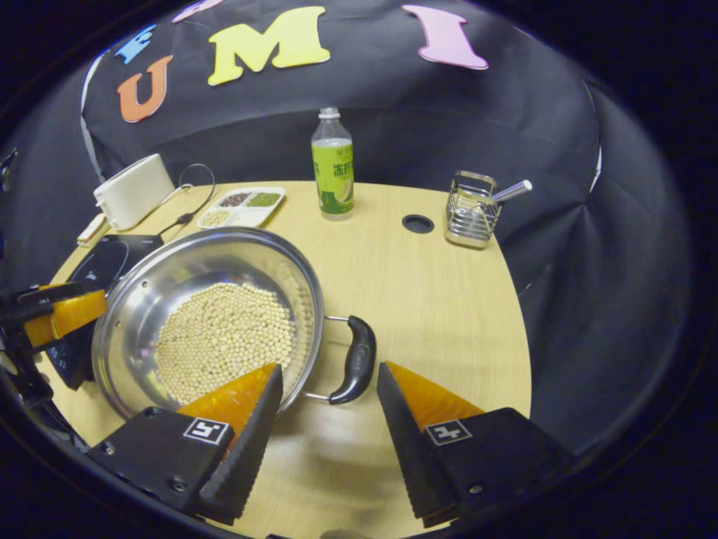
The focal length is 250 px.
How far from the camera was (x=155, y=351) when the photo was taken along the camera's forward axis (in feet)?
0.68

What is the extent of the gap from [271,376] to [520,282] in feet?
3.17

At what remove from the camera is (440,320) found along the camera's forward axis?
0.27 metres

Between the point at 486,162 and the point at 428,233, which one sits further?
the point at 486,162

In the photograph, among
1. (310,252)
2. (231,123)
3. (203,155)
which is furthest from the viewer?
(203,155)

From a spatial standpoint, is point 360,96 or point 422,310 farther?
point 360,96

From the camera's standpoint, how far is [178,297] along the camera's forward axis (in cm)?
26.1

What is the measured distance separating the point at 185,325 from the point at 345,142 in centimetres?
36.9

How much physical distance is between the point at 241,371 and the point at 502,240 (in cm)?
77.8

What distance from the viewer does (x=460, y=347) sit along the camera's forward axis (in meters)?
0.24

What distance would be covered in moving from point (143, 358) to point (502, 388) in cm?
42.7

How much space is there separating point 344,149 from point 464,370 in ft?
1.19

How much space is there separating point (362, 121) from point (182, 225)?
1.694 ft

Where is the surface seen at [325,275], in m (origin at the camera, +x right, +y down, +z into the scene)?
(-0.045, 0.009, 0.324)

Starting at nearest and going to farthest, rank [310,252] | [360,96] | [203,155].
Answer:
[310,252]
[360,96]
[203,155]

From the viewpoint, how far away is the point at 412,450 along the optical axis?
0.07m

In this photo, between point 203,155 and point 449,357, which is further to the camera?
point 203,155

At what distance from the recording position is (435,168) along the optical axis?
568mm

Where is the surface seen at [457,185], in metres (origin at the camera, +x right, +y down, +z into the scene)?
(0.151, -0.142, 0.321)

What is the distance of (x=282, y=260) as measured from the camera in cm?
25.8

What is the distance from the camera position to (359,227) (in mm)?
403

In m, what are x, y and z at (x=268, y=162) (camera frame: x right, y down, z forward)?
(-0.251, -0.358, 0.600)

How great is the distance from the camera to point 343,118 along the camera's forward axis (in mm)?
496
